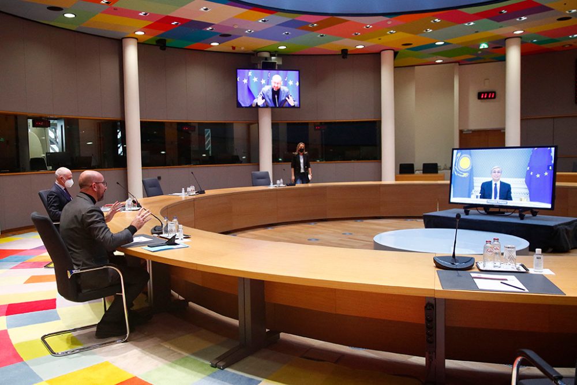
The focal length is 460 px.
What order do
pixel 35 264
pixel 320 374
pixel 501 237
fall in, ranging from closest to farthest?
pixel 320 374, pixel 501 237, pixel 35 264

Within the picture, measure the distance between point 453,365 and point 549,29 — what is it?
9.55m

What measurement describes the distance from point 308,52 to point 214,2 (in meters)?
4.57

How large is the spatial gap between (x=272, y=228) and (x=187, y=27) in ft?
14.3

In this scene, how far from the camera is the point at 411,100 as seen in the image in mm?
13500

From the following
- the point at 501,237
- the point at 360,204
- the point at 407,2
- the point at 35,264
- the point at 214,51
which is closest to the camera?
the point at 501,237

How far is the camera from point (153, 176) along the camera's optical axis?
1077cm

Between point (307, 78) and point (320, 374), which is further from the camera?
point (307, 78)

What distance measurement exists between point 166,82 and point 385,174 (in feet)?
19.7

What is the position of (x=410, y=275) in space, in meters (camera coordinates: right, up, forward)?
(0.65, -0.44, 2.45)

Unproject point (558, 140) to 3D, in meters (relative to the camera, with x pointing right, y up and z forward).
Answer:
(7.20, 1.38, 12.20)

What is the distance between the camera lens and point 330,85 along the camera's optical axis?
12.3 metres

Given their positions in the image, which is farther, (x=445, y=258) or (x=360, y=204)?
(x=360, y=204)

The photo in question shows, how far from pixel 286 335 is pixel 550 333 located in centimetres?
172

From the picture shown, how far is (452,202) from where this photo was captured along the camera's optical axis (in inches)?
229

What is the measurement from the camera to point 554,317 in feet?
7.84

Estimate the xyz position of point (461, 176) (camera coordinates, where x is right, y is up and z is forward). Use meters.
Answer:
(2.17, 0.20, 5.73)

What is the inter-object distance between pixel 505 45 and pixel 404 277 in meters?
10.3

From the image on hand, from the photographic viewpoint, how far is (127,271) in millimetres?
3457

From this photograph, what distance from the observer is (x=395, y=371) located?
2785 millimetres

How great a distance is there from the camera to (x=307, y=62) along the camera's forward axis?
40.0ft

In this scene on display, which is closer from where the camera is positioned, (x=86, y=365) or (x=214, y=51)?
(x=86, y=365)

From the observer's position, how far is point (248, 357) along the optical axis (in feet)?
9.72
